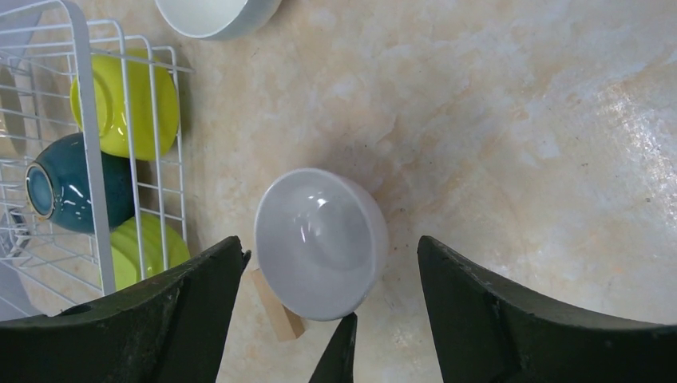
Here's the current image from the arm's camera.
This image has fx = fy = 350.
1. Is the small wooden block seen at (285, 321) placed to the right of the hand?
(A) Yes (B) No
(B)
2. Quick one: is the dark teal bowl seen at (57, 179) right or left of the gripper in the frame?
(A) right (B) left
(B)
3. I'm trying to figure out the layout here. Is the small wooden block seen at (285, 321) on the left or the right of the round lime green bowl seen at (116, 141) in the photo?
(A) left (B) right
(B)
